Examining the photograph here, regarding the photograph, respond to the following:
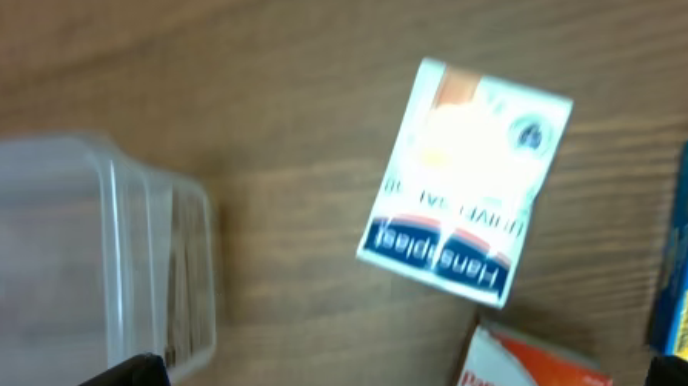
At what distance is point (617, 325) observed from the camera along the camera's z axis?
0.255m

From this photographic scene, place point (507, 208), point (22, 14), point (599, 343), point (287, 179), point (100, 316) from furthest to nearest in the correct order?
point (22, 14) > point (100, 316) > point (287, 179) > point (599, 343) > point (507, 208)

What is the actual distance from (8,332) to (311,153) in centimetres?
23.1

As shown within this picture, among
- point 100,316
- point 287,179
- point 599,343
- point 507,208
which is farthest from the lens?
point 100,316

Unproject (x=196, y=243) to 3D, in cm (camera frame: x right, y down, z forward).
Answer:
(-7.6, 2.7, 27.0)

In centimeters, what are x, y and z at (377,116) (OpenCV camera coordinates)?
(2.1, -4.6, 29.7)

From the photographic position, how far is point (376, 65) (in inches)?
11.80

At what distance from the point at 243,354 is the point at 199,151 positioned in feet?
0.419

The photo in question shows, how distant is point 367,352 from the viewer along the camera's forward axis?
28.8 cm

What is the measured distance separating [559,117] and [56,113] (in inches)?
12.43

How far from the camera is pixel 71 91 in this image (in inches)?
13.72

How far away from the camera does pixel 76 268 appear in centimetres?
33.7

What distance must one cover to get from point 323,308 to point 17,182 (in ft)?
0.733

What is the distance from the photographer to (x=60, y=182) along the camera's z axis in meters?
0.345

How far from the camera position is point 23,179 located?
352 mm

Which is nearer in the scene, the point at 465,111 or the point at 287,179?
the point at 465,111

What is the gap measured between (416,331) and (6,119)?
1.000 ft

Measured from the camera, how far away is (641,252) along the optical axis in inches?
10.03

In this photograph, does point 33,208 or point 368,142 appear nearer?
point 368,142

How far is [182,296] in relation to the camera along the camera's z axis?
0.820ft

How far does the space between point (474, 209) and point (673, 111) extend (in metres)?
0.129

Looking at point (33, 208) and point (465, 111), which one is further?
point (33, 208)

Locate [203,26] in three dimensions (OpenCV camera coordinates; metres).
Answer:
(-0.088, -0.106, 0.329)
